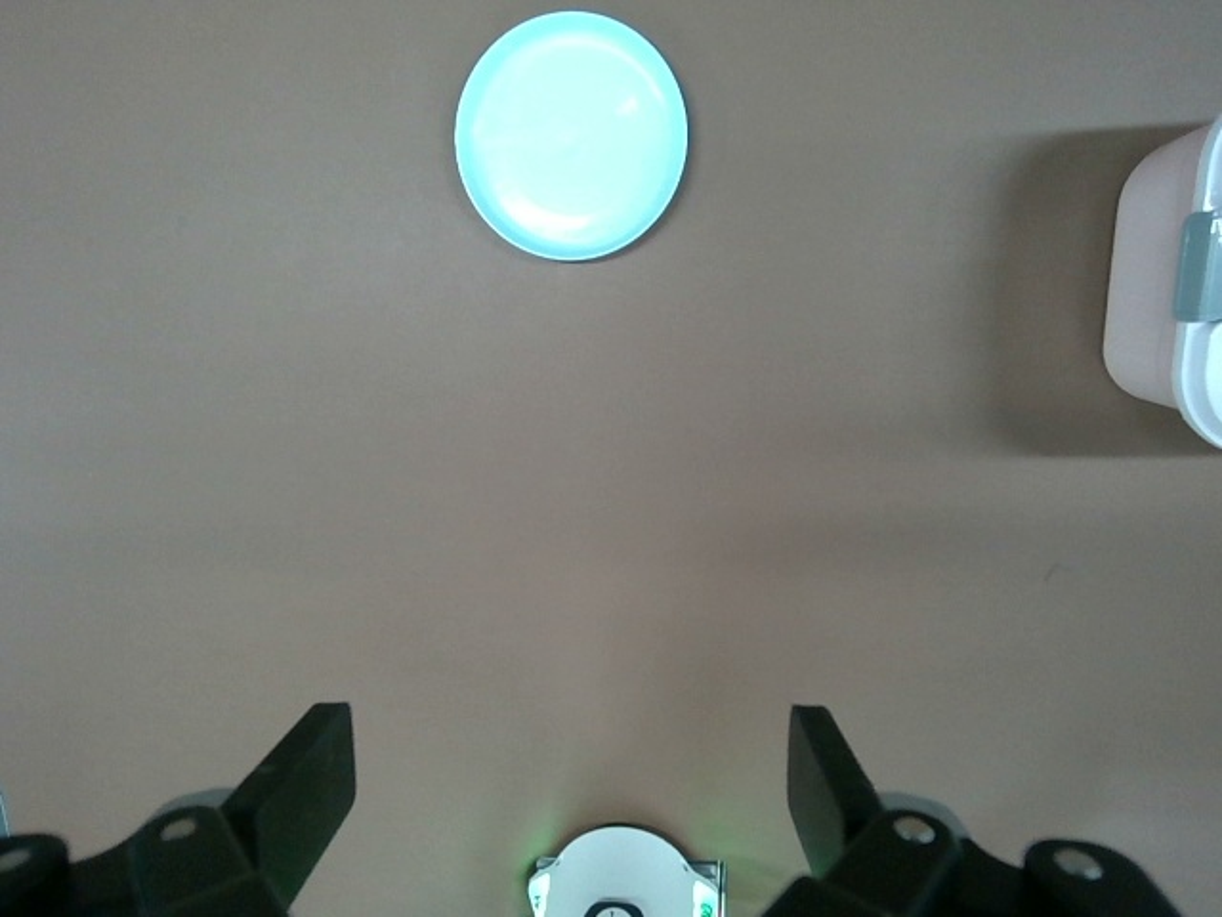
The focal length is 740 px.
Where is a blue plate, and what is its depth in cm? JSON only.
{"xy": [569, 125], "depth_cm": 59.2}
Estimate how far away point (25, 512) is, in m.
0.70
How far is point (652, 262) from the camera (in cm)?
61.4
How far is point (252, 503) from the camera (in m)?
0.68
